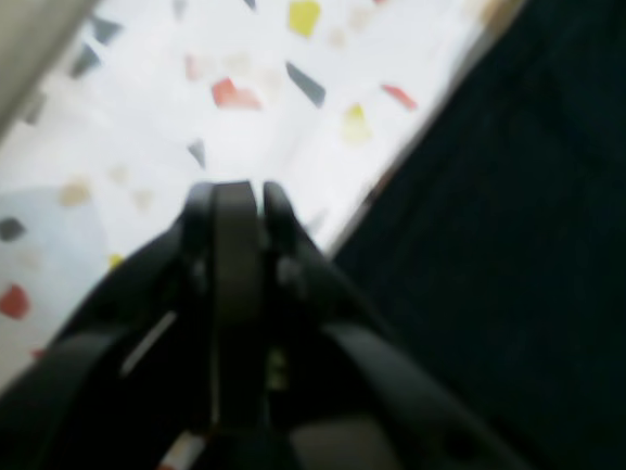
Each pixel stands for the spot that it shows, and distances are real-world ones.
From point (613, 356) to point (501, 5) it is 12.7 cm.
Measured from the camera, point (328, 338) is 8.3 cm away.
As the crow flies, point (438, 274) to point (328, 338) is 12.2 cm.
From the camera, point (521, 317) is more distant than point (214, 26) by 4.6 cm.
The distance from the camera to point (438, 274) is 19.9 cm.
The actual distance between point (544, 153) and point (521, 317) is close to 5.6 cm.
The distance between the camera and point (544, 153) comes out to 21.1 cm.
